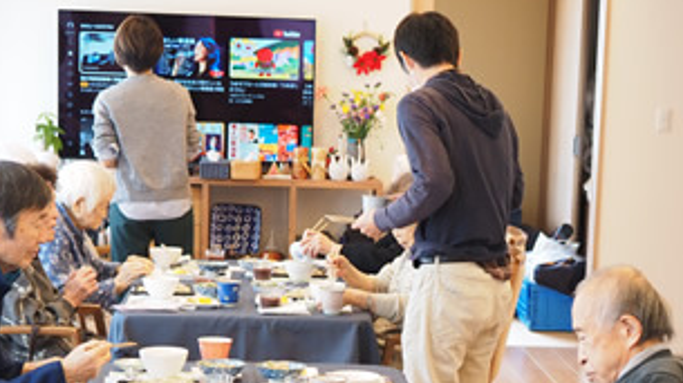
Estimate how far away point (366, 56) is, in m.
8.336
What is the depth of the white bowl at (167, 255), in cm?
531.6
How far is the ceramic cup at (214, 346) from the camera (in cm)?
353.5
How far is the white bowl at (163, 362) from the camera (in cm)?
327.5
